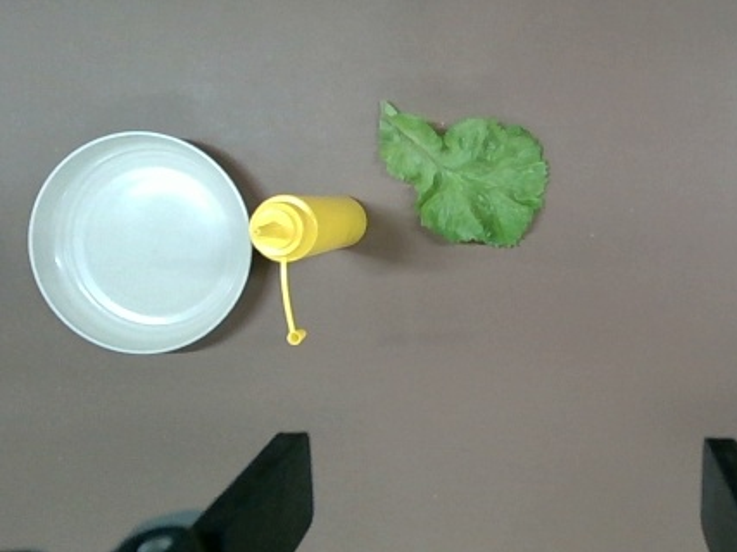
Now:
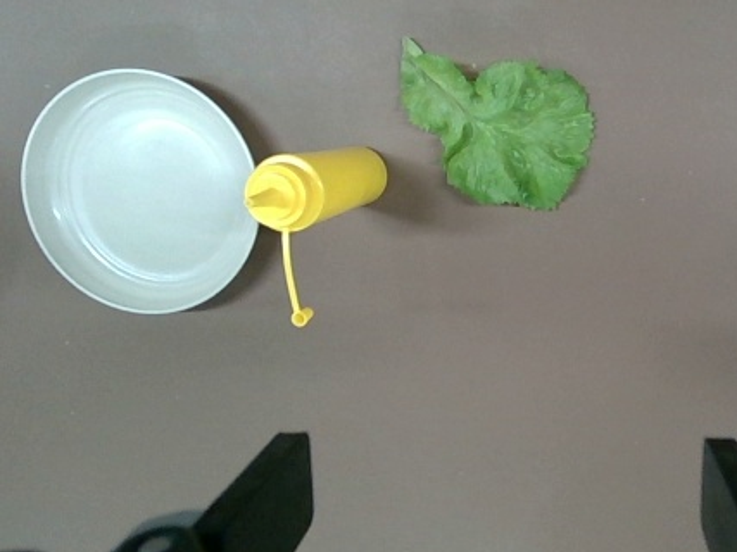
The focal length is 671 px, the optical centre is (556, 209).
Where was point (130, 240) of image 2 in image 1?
[127, 287]
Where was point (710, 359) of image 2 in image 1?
[657, 376]
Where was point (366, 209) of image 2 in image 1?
[347, 251]
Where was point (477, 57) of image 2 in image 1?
[445, 116]
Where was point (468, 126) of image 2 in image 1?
[438, 175]
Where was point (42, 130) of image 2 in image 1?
[51, 188]
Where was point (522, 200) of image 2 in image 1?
[486, 239]
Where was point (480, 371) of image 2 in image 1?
[452, 397]
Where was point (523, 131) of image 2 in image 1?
[487, 178]
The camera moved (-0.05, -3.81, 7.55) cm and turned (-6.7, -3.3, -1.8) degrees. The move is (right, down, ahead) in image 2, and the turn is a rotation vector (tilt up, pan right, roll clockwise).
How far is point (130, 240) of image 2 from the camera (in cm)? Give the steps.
Match in image 1: (127, 287)
Lens distortion: small
Without the rotation = (127, 287) rotated by (6.7, 3.3, 1.8) degrees = (181, 195)
Disparity in x = 181 − 130 = 51 px
Pixels from centre = 181 − 556 = -375 px
Depth = (focal length × move right − pixels from centre × move ahead) ÷ disparity = (671 × (-0.05) − (-375) × 7.55) ÷ 51 = (-33.55 − (-2831.25)) ÷ 51 = 2797.7 ÷ 51 = 54.9 cm
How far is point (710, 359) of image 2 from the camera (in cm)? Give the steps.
Match in image 1: (657, 376)
Lens distortion: small
Without the rotation = (657, 376) rotated by (6.7, 3.3, 1.8) degrees = (690, 300)
Disparity in y = 300 − 359 = -59 px
Pixels from centre = 300 − 209 = 91 px
Depth = (focal length × move down − pixels from centre × move ahead) ÷ disparity = (671 × (-3.81) − 91 × 7.55) ÷ (-59) = (-2556.51 − 687.05) ÷ (-59) = -3243.56 ÷ (-59) = 55.0 cm
